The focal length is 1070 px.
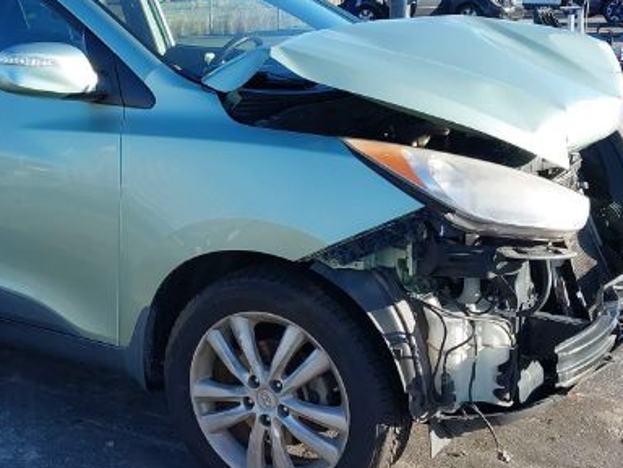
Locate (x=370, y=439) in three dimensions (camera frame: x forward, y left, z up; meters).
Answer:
(3.37, -0.18, -0.63)

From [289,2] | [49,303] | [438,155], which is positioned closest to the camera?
[438,155]

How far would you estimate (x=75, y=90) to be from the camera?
140 inches

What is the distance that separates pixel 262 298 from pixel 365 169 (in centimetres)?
53

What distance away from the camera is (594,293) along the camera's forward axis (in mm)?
3958

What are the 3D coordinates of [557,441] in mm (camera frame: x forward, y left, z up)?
(4282, -934, -793)

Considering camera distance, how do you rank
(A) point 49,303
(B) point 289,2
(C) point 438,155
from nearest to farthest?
1. (C) point 438,155
2. (A) point 49,303
3. (B) point 289,2

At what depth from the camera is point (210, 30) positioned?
4.25m

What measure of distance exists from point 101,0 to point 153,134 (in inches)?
26.2

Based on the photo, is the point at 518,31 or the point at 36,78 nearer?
the point at 36,78

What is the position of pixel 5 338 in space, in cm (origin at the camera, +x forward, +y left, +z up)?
(407, 118, -41)

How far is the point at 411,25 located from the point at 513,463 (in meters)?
1.66

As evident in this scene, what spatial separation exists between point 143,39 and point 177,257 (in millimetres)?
826

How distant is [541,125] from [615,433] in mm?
1532

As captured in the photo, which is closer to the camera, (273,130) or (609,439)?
(273,130)

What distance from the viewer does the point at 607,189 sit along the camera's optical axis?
4401 mm

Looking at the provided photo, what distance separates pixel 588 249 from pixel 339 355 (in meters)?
1.25

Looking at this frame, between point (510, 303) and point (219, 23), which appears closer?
point (510, 303)

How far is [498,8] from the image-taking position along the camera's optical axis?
19.9m

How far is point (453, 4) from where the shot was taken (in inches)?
1050

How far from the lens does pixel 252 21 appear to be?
447 centimetres

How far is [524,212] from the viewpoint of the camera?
324 cm

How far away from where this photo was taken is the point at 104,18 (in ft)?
12.4
